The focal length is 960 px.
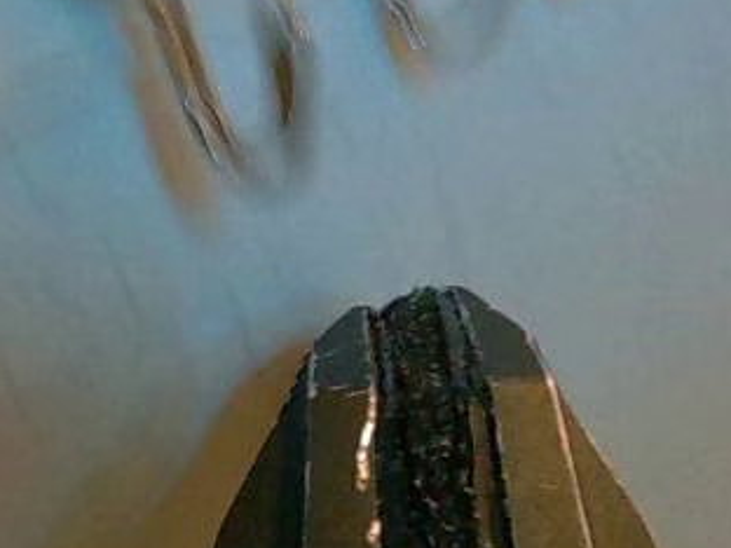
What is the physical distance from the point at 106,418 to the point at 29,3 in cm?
4.2

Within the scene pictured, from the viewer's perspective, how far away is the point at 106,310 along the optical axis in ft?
0.313

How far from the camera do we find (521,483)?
0.075 m

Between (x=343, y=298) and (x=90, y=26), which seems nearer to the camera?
(x=90, y=26)

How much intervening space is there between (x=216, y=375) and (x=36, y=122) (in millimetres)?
35

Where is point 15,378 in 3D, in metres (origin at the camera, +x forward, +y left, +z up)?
(0.090, 0.034, -0.010)

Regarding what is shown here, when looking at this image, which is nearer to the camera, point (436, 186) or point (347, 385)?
point (347, 385)

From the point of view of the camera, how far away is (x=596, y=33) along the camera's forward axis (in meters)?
0.151

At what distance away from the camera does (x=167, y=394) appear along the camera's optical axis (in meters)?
0.102

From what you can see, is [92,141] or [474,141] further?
[474,141]

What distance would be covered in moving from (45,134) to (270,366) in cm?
3.8

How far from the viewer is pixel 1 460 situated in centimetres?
9.0

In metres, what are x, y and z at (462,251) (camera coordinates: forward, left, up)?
(0.134, -0.013, 0.003)

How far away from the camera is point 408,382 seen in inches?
3.32

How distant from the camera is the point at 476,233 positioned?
0.443 ft

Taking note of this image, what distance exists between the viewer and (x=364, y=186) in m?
0.114

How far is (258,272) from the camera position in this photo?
0.345 feet

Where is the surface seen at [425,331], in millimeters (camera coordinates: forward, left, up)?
(93, -6, -5)

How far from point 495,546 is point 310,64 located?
0.183 ft

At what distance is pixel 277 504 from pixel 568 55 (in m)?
0.095

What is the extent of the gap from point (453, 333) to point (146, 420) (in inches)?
1.34
